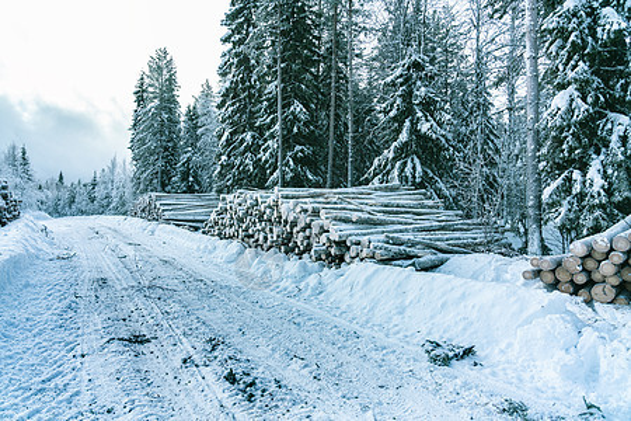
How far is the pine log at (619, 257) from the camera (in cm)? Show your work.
Edges: (608, 256), (628, 258)
True size ~ 23.6 cm
Size in pixels = sqrt((628 - 608)**2 + (258 - 256)**2) = 20 px
Focal length ~ 330 px
Depth = focal length * true size / size in pixels = 330 * 23.6 / 20 = 389.4 cm
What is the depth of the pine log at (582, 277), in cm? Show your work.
Edges: (571, 278), (590, 278)
True size ~ 24.2 cm
Size in pixels = 590 - 571 = 19 px
Depth = focal length * true size / size in pixels = 330 * 24.2 / 19 = 420.3 cm
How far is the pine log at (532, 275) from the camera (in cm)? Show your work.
Edges: (521, 274), (539, 273)
True size ~ 25.7 cm
Size in pixels = sqrt((539 - 521)**2 + (274 - 273)**2) = 18 px
Depth = focal length * true size / size in pixels = 330 * 25.7 / 18 = 471.2 cm
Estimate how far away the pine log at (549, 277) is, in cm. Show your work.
Edges: (538, 277), (556, 277)
True size ~ 24.1 cm
Size in pixels = 556 - 538 = 18 px
Depth = focal length * true size / size in pixels = 330 * 24.1 / 18 = 441.8 cm
